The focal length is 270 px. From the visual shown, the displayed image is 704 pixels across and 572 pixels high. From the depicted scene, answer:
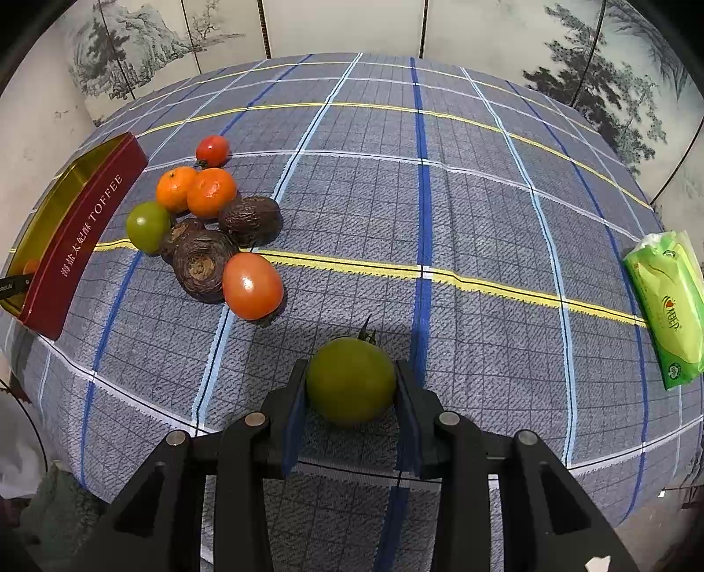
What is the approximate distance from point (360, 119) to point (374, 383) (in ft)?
0.817

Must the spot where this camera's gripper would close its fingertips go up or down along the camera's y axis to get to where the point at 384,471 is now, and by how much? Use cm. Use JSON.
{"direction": "down", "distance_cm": 4.2}

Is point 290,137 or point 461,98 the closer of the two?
point 290,137

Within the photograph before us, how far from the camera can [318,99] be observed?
0.846 ft

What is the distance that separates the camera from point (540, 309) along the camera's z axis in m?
0.138

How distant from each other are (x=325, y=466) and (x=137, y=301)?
160 millimetres

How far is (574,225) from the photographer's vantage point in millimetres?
171

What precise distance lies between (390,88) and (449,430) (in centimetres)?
37.9

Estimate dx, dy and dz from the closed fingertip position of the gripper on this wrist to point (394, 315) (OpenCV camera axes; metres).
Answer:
(0.022, -0.028, 0.010)

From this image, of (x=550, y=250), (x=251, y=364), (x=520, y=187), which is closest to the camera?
(x=251, y=364)

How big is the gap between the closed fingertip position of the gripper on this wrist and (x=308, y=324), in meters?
0.034

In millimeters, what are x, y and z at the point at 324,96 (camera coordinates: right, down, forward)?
(-32, -248, 261)

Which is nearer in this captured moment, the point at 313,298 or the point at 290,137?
the point at 313,298

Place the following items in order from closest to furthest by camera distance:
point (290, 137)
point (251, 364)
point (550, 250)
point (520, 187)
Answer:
point (251, 364) → point (550, 250) → point (520, 187) → point (290, 137)

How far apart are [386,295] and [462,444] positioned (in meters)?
0.092

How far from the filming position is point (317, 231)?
0.164 metres

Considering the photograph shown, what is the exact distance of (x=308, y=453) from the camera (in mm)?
109

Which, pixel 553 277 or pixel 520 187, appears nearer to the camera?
pixel 553 277

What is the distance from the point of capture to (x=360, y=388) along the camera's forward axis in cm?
9.5

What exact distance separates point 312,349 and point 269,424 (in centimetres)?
6.0

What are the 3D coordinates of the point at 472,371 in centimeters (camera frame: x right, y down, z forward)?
(6.2, 3.6, 12.4)

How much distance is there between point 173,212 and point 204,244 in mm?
77

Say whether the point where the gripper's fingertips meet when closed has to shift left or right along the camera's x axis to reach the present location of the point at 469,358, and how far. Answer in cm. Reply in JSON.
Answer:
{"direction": "right", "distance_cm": 6.0}

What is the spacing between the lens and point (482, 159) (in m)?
0.201

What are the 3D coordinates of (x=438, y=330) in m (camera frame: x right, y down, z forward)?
(0.046, 0.016, 0.134)

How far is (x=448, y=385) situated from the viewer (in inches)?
4.77

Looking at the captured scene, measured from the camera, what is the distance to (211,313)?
14.1cm
